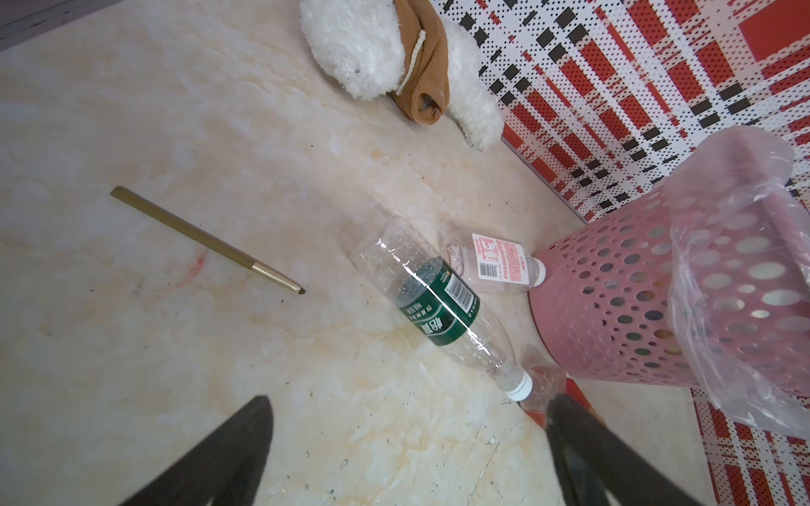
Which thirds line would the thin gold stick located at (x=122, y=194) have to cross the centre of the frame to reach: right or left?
right
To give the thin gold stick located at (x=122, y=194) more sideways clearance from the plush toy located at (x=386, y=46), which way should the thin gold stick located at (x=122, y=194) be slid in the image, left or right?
left
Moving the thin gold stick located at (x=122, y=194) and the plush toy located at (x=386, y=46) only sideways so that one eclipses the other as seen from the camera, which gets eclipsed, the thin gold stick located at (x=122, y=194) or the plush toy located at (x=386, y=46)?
the plush toy
